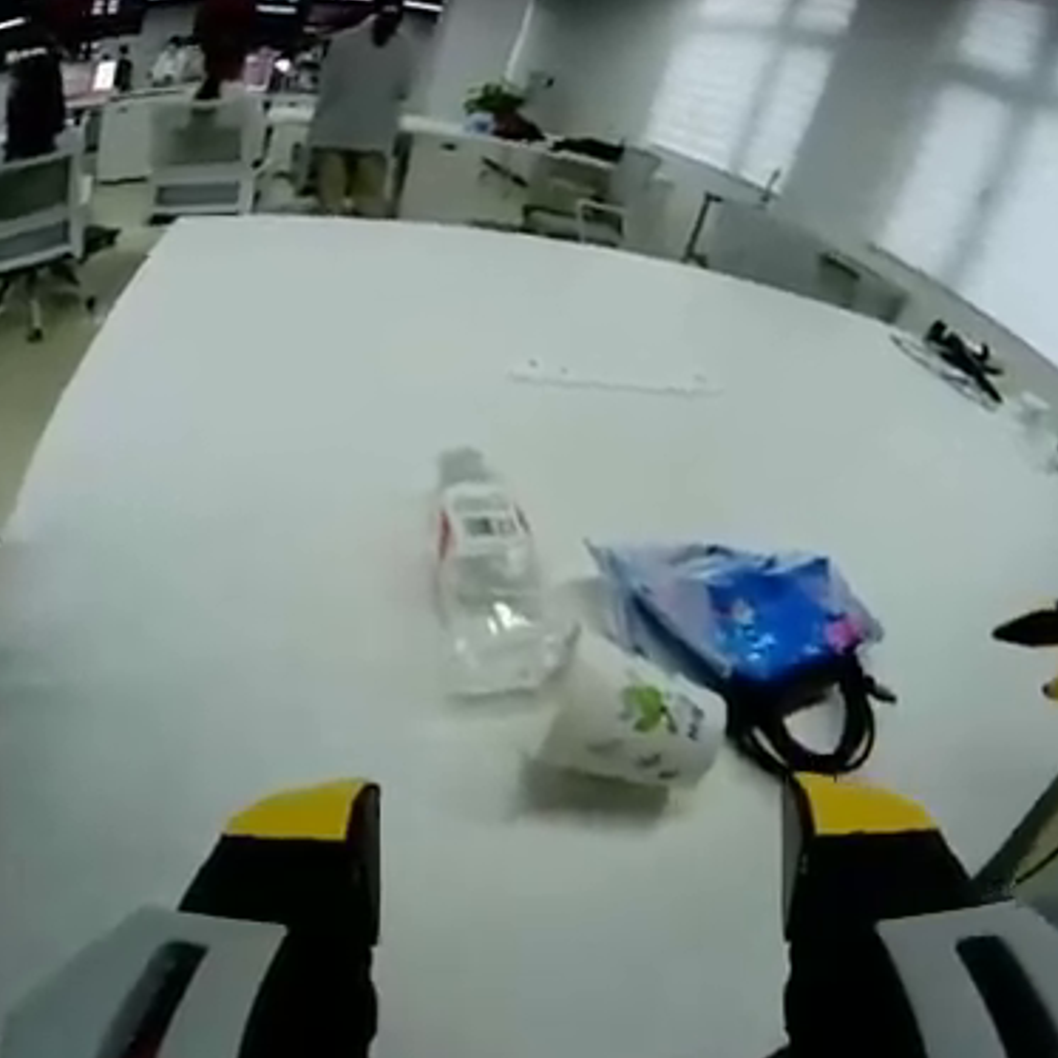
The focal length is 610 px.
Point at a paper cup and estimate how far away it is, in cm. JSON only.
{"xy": [619, 721], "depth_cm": 26.2}
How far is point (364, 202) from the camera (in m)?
2.574
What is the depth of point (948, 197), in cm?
212.4
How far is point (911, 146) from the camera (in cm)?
221.5
